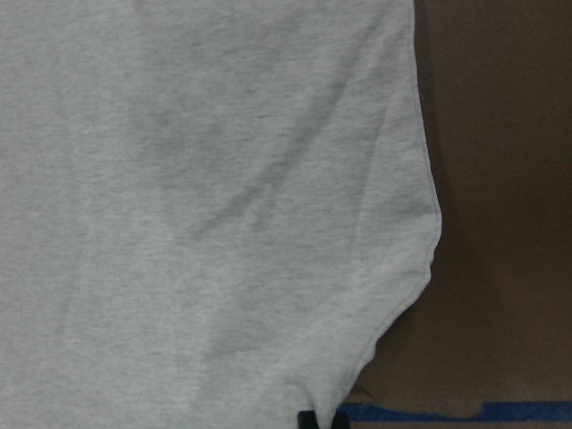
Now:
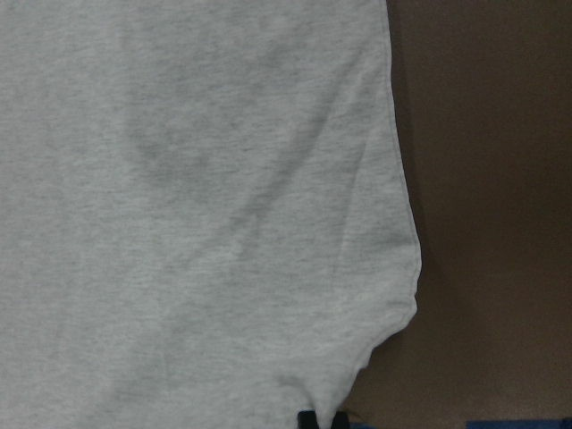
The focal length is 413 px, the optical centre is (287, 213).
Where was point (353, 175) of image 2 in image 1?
[373, 142]
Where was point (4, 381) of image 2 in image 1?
[9, 356]
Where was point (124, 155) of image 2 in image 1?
[136, 123]
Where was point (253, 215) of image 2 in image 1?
[268, 184]
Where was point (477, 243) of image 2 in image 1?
[502, 213]
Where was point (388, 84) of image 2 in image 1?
[410, 48]
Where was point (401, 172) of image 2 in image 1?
[423, 139]
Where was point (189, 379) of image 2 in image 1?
[199, 354]
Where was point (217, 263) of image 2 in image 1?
[230, 234]
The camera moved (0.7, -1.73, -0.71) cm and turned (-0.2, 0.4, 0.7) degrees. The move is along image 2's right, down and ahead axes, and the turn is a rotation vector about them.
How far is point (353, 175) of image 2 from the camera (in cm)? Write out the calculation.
In image 1: (373, 142)
Lens distortion: small
Corrected for the turn = (373, 142) rotated by (0.2, -0.4, -0.7) degrees = (369, 140)
Shift in y = 140 - 175 = -35 px
Pixels from centre = 140 - 213 = -73 px
Depth = (focal length * move down - pixels from centre * move ahead) / shift = (413 * (-1.73) - (-73) * (-0.71)) / (-35) = (-714.49 - 51.83) / (-35) = -766.32 / (-35) = 21.9 cm
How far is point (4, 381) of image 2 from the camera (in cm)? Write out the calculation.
In image 1: (9, 356)
Lens distortion: small
Corrected for the turn = (9, 356) rotated by (0.2, -0.4, -0.7) degrees = (7, 358)
Shift in y = 358 - 381 = -23 px
Pixels from centre = 358 - 213 = 145 px
Depth = (focal length * move down - pixels from centre * move ahead) / shift = (413 * (-1.73) - 145 * (-0.71)) / (-23) = (-714.49 - (-102.95)) / (-23) = -611.54 / (-23) = 26.6 cm
